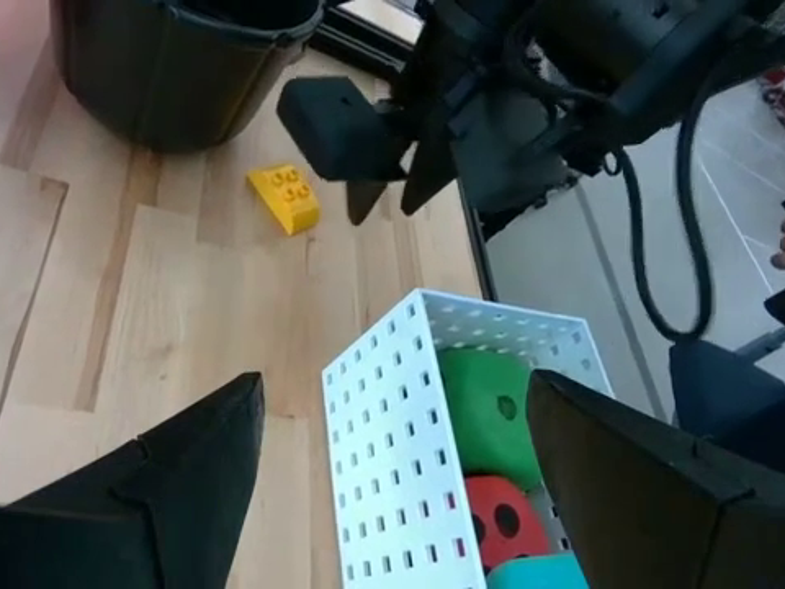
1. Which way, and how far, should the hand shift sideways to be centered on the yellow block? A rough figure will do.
left: 0.06 m
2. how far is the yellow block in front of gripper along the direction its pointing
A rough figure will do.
~0.33 m
